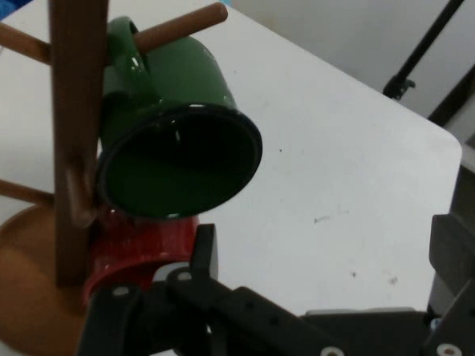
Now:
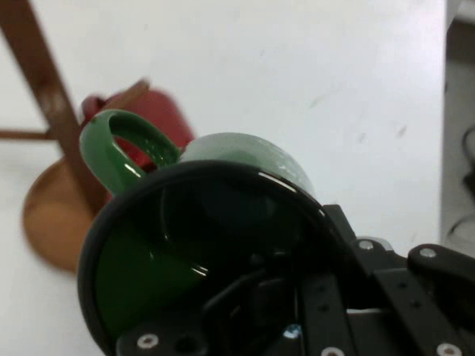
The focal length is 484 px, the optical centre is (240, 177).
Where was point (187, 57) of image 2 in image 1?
hidden
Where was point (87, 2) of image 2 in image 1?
hidden
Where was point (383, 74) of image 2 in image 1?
[389, 213]
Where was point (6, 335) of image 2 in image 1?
out of view
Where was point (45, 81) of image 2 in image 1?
[76, 158]
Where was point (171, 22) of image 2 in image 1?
hidden
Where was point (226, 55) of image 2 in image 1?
hidden
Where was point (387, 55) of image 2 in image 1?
[396, 195]
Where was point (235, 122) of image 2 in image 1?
[234, 216]
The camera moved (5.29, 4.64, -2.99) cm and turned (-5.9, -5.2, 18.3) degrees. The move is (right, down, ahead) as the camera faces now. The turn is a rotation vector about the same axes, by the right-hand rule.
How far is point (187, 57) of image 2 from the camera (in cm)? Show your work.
Same point in image 1: hidden, so can't triangulate
Estimated depth ~ 61.7 cm
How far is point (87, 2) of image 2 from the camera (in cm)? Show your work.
Same point in image 1: hidden, so can't triangulate
Estimated depth ~ 65.6 cm
